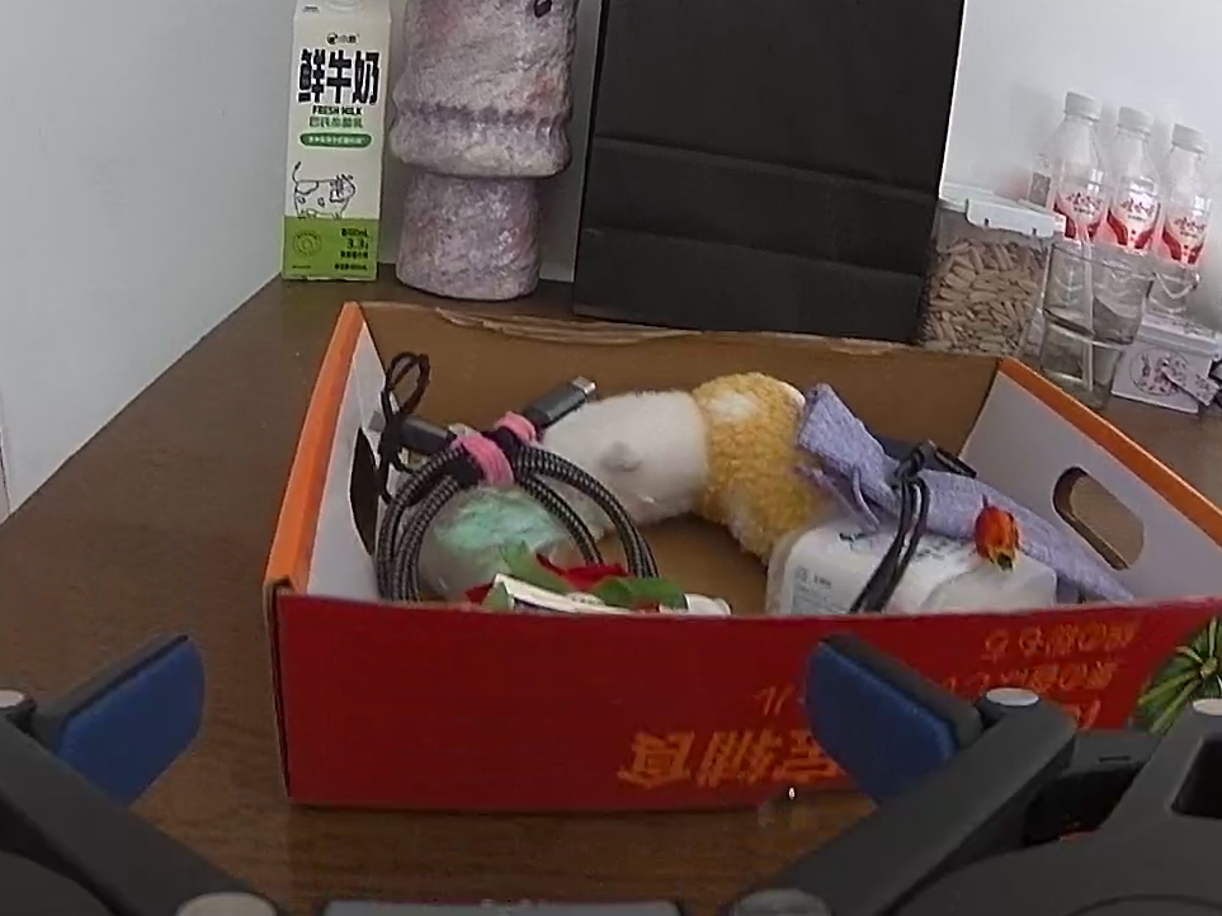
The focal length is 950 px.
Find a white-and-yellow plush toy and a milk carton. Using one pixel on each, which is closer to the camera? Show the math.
White-and-yellow plush toy: pixel (692, 447), depth ≈ 37.0 cm
Milk carton: pixel (335, 130), depth ≈ 66.5 cm
Compare the depths: 37.0 < 66.5
Answer: white-and-yellow plush toy
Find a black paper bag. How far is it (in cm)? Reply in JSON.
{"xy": [768, 117], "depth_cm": 62.4}
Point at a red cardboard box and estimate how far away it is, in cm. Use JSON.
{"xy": [641, 700], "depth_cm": 21.9}
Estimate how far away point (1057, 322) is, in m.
0.63
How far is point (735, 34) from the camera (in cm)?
61.0
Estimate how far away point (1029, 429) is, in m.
0.41
